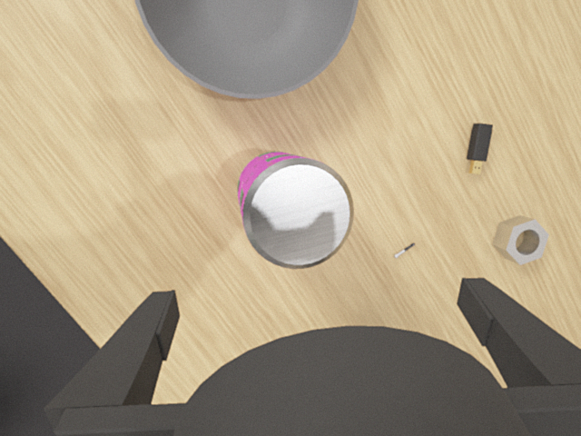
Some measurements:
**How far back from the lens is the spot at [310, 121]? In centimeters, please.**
35 cm

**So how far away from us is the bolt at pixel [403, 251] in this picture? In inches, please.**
15 in

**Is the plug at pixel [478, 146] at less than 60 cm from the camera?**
Yes

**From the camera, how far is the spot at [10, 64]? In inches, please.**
12 in

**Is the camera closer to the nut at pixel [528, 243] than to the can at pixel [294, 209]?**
No

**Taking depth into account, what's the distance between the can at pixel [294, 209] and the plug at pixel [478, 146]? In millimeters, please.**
216 mm

